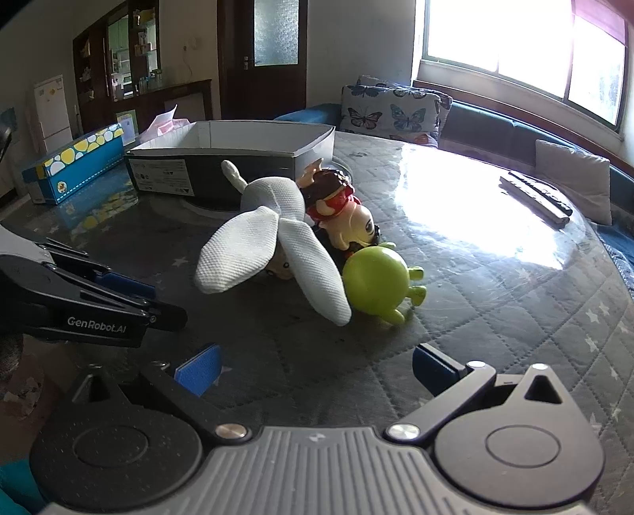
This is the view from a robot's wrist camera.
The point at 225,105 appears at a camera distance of 2.3 m.
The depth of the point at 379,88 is 1.6 m.
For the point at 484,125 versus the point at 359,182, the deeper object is the point at 484,125.
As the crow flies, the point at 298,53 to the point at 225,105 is 0.8 m.
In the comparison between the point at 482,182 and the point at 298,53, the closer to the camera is the point at 482,182.
